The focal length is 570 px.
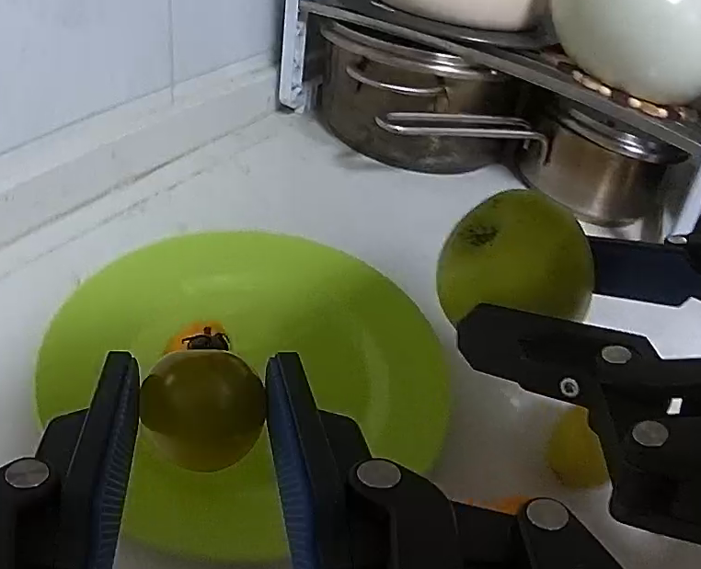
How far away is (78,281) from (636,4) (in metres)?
0.436

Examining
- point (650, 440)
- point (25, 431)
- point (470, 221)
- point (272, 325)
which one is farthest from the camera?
point (272, 325)

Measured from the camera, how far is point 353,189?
47.2 centimetres

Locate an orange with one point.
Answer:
(192,333)

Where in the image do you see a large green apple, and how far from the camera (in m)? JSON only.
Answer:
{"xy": [512, 258], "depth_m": 0.153}

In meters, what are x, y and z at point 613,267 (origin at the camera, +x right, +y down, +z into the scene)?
(0.087, -0.003, 0.171)

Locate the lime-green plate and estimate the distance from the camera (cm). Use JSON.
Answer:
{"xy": [356, 336], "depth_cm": 33.5}

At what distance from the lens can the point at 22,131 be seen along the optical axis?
333mm

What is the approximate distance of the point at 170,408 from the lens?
11.1cm

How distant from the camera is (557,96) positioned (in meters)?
0.466

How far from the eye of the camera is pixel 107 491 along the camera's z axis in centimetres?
7.3

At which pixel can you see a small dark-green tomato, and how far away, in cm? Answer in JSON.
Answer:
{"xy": [201, 410], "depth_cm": 11.2}

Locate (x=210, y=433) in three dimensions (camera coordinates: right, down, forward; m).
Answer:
(-0.028, 0.031, 0.112)

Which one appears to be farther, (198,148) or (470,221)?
(198,148)

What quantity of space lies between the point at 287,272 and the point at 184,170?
16.2cm

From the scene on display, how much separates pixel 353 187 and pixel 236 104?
14.1 cm

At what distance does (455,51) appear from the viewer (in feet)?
1.394

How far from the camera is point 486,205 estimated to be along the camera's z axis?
0.167 meters

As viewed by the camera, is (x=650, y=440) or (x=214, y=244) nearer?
(x=650, y=440)

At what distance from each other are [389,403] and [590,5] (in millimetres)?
313

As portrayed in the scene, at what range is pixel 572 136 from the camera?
0.454 m
